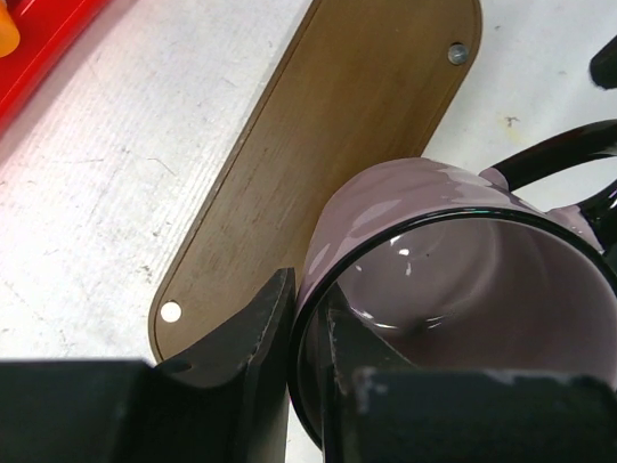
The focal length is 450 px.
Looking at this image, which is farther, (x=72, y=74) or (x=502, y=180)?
(x=72, y=74)

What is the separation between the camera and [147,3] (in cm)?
28.1

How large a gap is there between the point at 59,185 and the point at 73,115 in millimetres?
45

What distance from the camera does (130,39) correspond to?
28.3 centimetres

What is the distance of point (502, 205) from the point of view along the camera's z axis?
0.104 meters

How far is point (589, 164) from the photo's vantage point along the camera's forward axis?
0.977 feet

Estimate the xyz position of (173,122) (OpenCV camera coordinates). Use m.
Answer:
(-0.086, -0.070, 0.289)

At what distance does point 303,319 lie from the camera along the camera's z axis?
112 mm

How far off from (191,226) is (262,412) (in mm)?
197

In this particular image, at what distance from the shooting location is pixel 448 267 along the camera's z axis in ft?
0.575

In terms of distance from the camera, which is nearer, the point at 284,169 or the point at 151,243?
the point at 284,169

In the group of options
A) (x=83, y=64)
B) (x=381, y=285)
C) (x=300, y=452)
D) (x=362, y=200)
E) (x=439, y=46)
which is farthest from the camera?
(x=300, y=452)

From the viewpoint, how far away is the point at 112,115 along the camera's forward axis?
0.288m

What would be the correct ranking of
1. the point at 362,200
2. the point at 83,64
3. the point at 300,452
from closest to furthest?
1. the point at 362,200
2. the point at 83,64
3. the point at 300,452

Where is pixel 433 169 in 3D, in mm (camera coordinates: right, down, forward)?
(42, -21, 150)

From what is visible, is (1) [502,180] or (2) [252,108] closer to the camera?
(1) [502,180]

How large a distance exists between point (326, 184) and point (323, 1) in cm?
10.5

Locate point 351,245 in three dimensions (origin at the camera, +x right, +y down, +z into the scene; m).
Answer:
(0.011, 0.003, 0.108)

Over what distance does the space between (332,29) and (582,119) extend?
0.179 metres

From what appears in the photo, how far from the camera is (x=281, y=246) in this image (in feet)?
0.894

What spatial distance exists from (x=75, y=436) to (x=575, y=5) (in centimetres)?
35.8

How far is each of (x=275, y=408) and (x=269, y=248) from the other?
0.168 metres

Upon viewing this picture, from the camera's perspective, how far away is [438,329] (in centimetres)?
17.5
